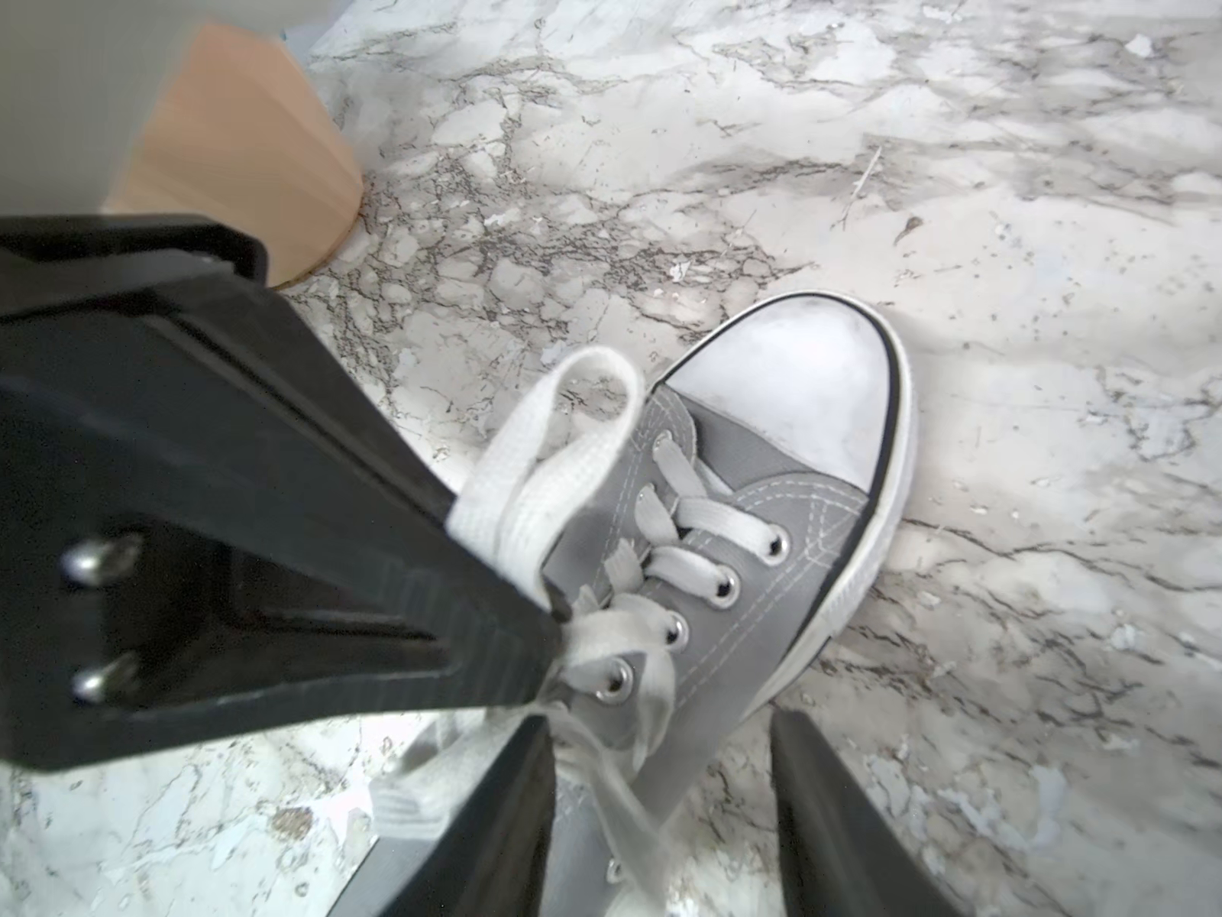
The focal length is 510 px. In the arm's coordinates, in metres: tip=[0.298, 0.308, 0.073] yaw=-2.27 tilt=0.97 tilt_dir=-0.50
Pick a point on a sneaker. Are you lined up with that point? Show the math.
Sneaker: pixel (704, 526)
Where the gripper would land if it went straight down: (713, 748)
Error right in the picture ≈ 0.008 m
Error up in the picture ≈ 0.047 m
Picture right, in the arm's axes = (cos(yaw), sin(yaw)) = (cos(-2.27), sin(-2.27)) = (-0.644, -0.765)
Picture up, in the arm's axes = (-sin(yaw), cos(yaw)) = (0.765, -0.644)
Move = error right * picture right + error up * picture up = 0.008 * (-0.644, -0.765) + 0.047 * (0.765, -0.644) = (0.031, -0.036) m
Target = tip + move = (0.298, 0.308) + (0.031, -0.036) = (0.329, 0.272) m
Distance to move = sqrt(0.031^2 + (-0.036)^2) = 0.048 m
Lined up (within 0.02 m)? 0.048 >= 0.02, so no
